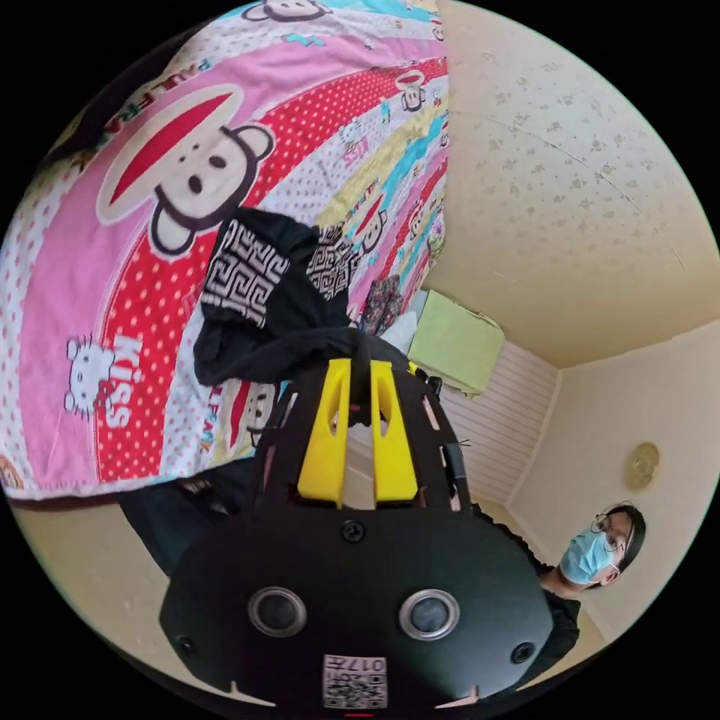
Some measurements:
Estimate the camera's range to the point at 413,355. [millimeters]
2446 millimeters
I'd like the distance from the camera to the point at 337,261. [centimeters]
48.4 centimeters
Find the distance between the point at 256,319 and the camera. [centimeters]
31.7 centimeters
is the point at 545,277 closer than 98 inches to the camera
yes
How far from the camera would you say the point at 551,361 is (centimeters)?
254.9 centimeters
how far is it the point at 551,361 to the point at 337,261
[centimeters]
366.2 centimeters
